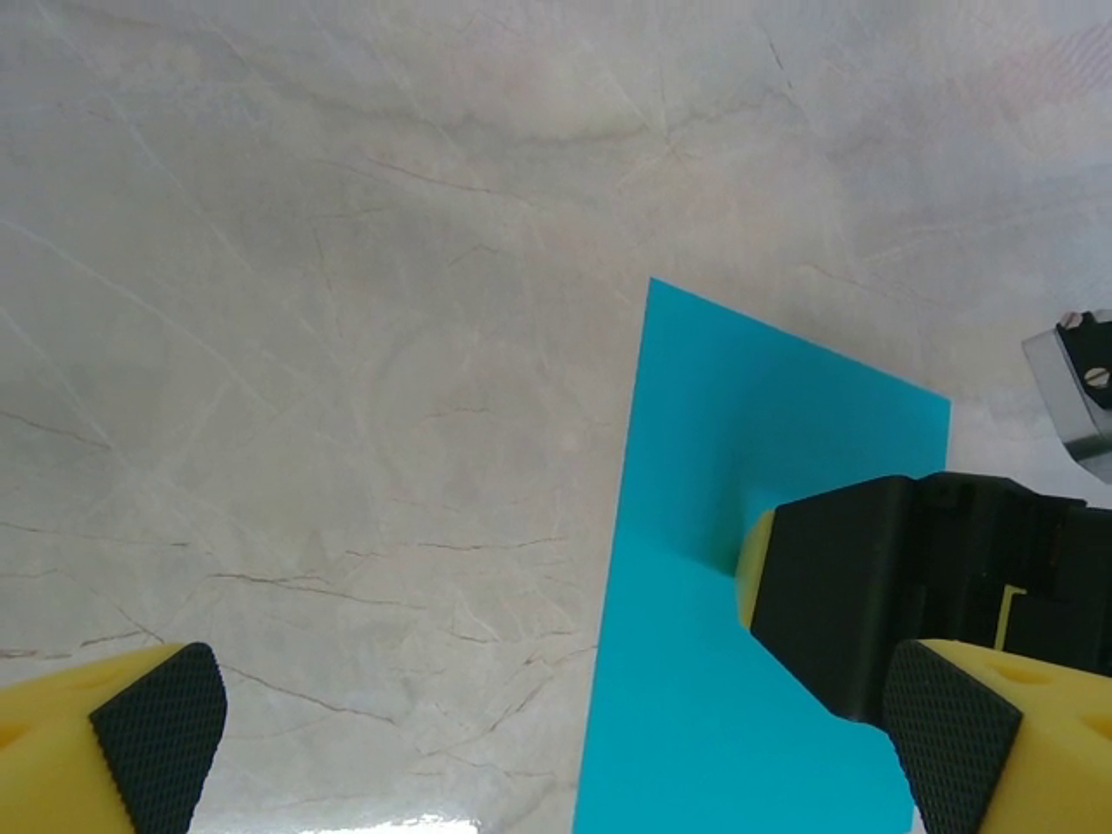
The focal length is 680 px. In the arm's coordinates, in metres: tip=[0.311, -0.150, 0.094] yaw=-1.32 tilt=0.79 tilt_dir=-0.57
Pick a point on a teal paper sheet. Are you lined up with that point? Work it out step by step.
Teal paper sheet: at (751, 417)
Going straight down, the gripper lands at: (348, 587)
Error right in the image ≈ 0.138 m
Error up in the image ≈ 0.042 m
Image right, in the arm's axes = (cos(yaw), sin(yaw)) = (cos(-1.32), sin(-1.32)) = (0.248, -0.969)
Image up, in the arm's axes = (-sin(yaw), cos(yaw)) = (0.969, 0.248)
Move = error right * image right + error up * image up = 0.138 * (0.248, -0.969) + 0.042 * (0.969, 0.248) = (0.075, -0.123) m
Target = tip + move = (0.311, -0.150) + (0.075, -0.123) = (0.386, -0.273) m
Length of the move = sqrt(0.075^2 + (-0.123)^2) = 0.144 m
Lined up (within 0.02 m)? 0.144 >= 0.02, so no
